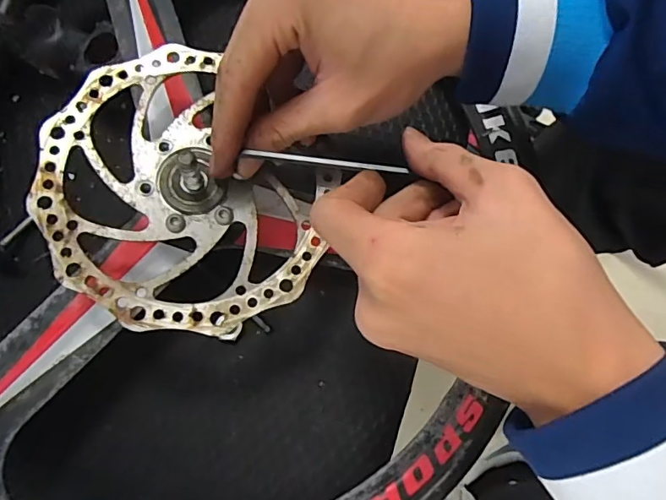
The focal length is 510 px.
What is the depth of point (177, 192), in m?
0.258
